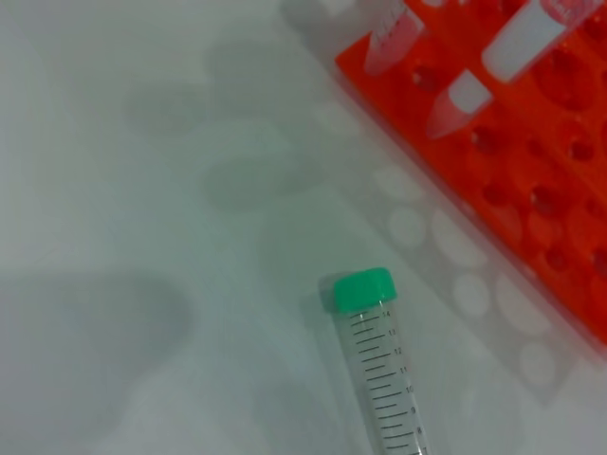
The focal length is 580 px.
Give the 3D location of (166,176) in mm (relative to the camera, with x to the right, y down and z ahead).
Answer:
(-46, -19, 202)

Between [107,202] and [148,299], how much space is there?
0.035 metres

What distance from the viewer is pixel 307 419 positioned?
0.189 meters

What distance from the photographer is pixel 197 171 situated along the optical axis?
207 mm

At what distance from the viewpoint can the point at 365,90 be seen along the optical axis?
233 millimetres

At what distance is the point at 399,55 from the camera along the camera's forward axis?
0.730 ft

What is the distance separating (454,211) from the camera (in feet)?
0.775

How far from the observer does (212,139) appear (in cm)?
21.3

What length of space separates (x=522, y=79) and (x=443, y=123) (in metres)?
0.036

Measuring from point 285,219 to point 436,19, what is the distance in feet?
0.280

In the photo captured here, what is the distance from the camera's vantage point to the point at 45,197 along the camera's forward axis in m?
0.187

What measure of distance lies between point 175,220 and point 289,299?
0.156 feet

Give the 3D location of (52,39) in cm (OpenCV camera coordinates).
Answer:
(-8.6, -6.8, 20.6)

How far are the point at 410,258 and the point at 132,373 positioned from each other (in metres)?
0.109

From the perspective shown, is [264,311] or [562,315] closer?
[264,311]

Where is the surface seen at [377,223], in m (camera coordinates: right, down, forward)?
(0.031, -0.003, 0.223)

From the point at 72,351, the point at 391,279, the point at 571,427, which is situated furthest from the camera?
the point at 571,427

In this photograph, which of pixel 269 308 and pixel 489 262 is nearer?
pixel 269 308

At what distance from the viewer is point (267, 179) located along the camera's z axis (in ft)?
0.703

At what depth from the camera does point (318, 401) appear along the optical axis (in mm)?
192

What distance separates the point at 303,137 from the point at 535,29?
3.51 inches

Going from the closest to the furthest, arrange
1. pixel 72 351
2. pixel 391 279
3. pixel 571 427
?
pixel 72 351 → pixel 391 279 → pixel 571 427

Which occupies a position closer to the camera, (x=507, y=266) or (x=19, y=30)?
(x=19, y=30)
